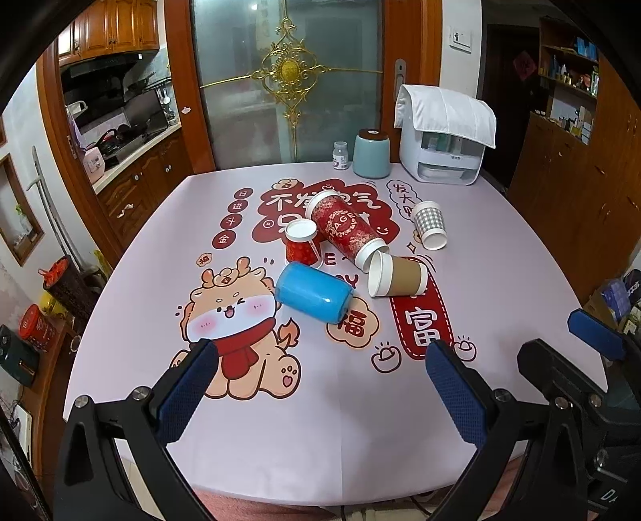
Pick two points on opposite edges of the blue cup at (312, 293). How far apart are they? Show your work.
Physical size ≈ 6.7 cm
Opposite edges: (304, 313), (323, 271)
Size in pixels = sqrt((323 - 304)^2 + (313 - 271)^2) = 46 px
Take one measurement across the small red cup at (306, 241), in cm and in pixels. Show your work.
Physical size ≈ 6.0 cm
Opposite edges: (284, 242), (319, 241)
Size in pixels = sqrt((319 - 284)^2 + (242 - 241)^2) = 35 px
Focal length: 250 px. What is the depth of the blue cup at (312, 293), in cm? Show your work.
Depth = focal length * physical size / size in pixels = 250 * 6.7 / 46 = 36.4 cm
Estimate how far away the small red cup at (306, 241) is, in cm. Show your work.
Depth = focal length * physical size / size in pixels = 250 * 6.0 / 35 = 42.9 cm
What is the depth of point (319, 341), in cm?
35.3
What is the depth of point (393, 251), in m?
0.477
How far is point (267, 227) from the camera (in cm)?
54.1
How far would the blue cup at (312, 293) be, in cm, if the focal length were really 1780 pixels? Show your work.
Depth = focal length * physical size / size in pixels = 1780 * 6.7 / 46 = 259.3 cm
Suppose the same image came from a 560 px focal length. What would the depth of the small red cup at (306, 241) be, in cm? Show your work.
Depth = focal length * physical size / size in pixels = 560 * 6.0 / 35 = 96.0 cm
